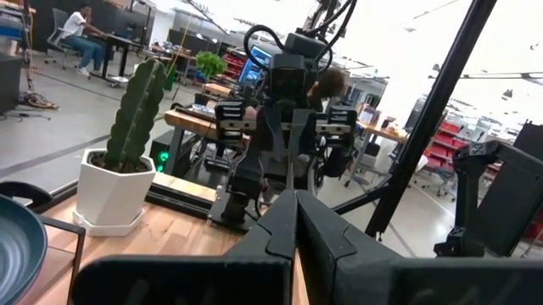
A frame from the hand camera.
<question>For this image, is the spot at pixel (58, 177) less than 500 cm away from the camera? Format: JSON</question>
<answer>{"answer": true}</answer>
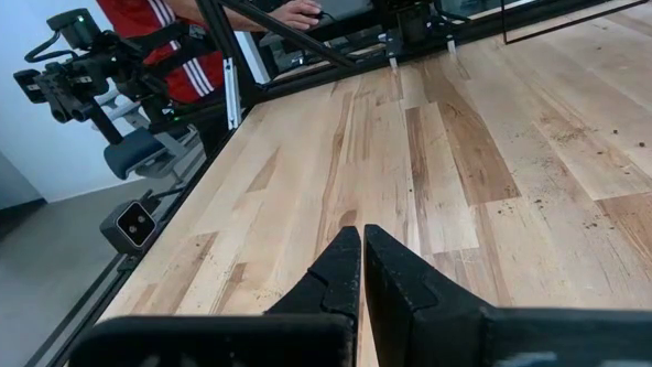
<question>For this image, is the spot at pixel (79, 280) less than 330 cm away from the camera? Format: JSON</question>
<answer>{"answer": true}</answer>
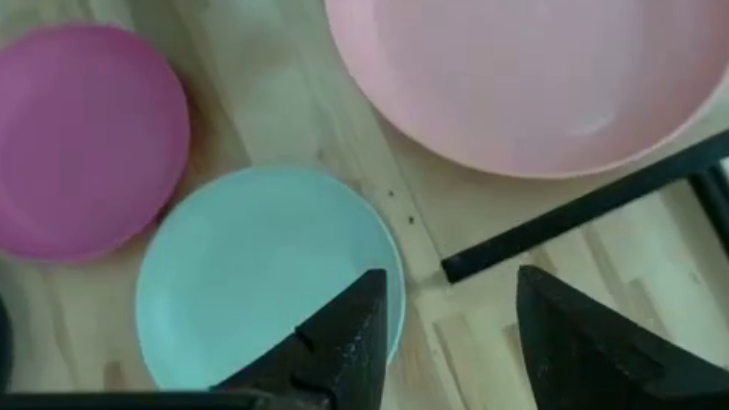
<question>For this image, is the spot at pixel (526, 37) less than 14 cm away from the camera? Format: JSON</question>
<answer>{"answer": false}</answer>
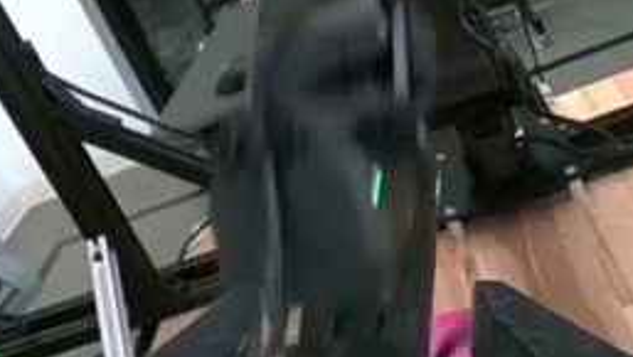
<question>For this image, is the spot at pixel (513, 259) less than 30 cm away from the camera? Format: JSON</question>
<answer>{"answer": false}</answer>
